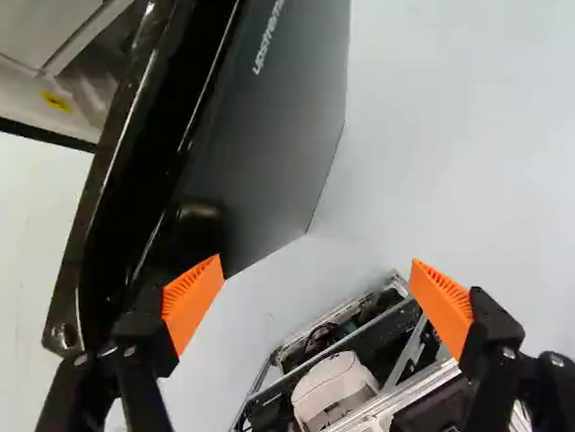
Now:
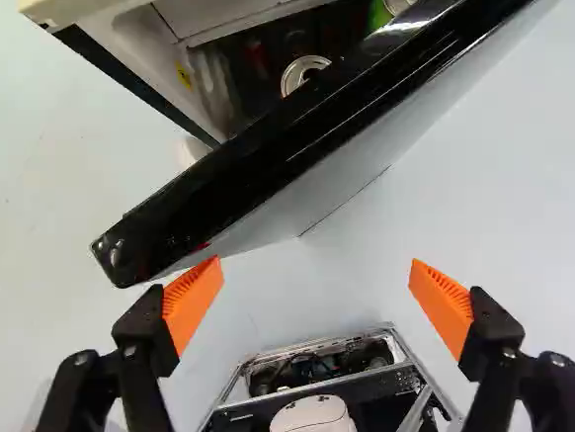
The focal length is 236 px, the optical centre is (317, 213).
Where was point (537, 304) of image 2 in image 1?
[538, 202]
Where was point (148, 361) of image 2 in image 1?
on the gripper
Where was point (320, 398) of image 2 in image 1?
[331, 357]
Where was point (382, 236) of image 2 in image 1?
[361, 193]
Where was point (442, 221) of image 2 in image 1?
[413, 157]
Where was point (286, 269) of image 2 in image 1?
[282, 256]
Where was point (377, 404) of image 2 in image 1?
[392, 346]
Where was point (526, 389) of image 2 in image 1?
on the gripper
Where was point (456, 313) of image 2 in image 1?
on the gripper
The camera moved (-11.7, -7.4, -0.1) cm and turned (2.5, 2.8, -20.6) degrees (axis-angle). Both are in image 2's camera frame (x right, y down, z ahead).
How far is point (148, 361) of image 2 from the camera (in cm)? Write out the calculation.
Match in image 1: it moves with the camera, so can't triangulate
Estimated depth ≈ 10.1 cm
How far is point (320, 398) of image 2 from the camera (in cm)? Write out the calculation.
Match in image 1: (331, 357)
Lens distortion: small
Without the rotation = (331, 357) rotated by (-2.5, -2.8, 20.6) degrees = (265, 365)
Shift in x = 265 − 320 = -55 px
Pixels from centre = 265 − 317 = -52 px
Depth = (focal length × move right − pixels from centre × move ahead) / shift = (236 × (-11.7) − (-52) × (-0.1)) / (-55) = (-2761.2 − 5.2) / (-55) = -2766.4 / (-55) = 50.3 cm
